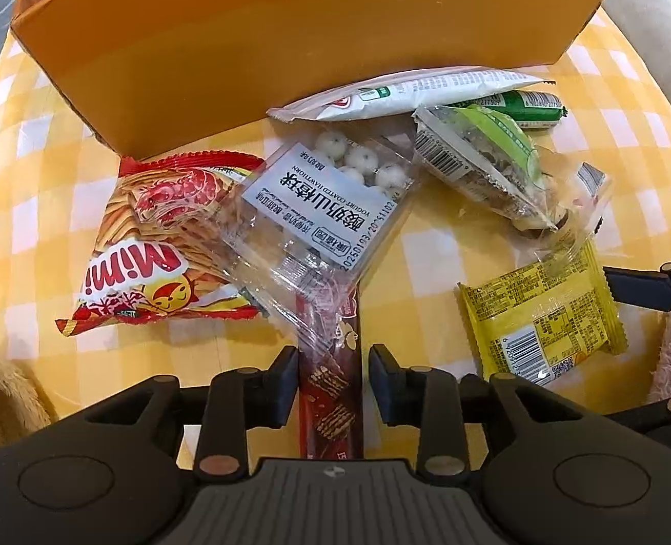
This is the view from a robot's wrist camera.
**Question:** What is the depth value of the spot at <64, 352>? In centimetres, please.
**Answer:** 15.8 cm.

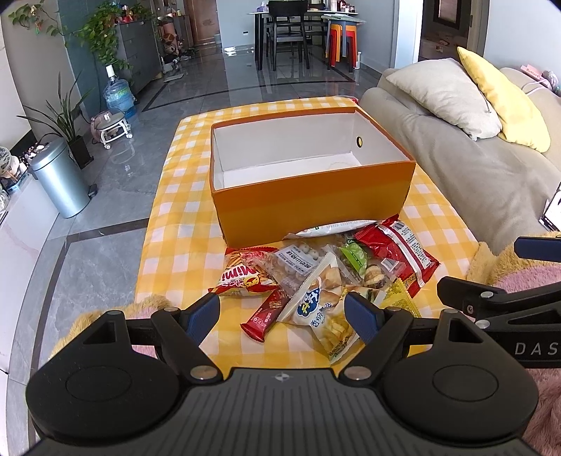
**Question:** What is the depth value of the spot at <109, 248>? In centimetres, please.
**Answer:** 94.3 cm.

